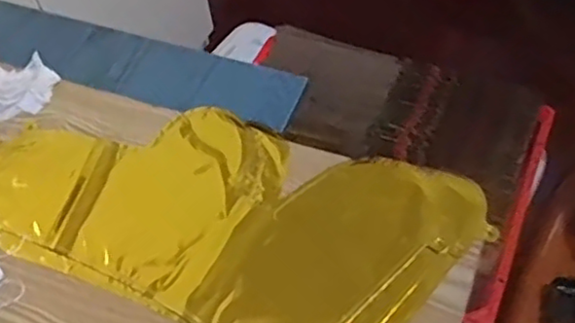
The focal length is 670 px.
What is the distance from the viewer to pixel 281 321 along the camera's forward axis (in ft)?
1.760

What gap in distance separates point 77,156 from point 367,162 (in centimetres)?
27.4

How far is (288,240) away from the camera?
580 millimetres

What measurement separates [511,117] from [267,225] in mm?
530

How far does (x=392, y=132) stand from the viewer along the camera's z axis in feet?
3.110

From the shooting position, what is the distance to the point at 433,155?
92.5 centimetres

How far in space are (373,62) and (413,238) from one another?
1.660 feet

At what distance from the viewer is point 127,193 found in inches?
24.00

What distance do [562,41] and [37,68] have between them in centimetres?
161.3

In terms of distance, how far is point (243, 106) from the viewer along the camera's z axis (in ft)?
2.333

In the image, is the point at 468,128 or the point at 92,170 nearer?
the point at 92,170

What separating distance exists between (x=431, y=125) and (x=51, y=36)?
1.673 ft

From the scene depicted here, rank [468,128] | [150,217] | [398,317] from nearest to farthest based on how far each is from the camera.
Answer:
[398,317] < [150,217] < [468,128]

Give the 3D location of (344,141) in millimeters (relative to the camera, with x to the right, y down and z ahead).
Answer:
(76, -26, 888)

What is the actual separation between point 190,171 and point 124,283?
0.388 feet

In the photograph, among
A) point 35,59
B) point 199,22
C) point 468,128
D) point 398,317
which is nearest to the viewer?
point 398,317

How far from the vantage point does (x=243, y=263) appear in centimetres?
56.6

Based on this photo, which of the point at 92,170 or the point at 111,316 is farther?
the point at 92,170

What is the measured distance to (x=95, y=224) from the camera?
0.596 metres

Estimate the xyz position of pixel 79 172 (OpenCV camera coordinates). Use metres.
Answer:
(-0.195, 0.011, 0.630)

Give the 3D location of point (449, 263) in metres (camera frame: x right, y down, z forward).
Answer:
(0.136, 0.085, 0.558)

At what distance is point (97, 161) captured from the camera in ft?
2.089

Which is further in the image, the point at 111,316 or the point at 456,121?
the point at 456,121
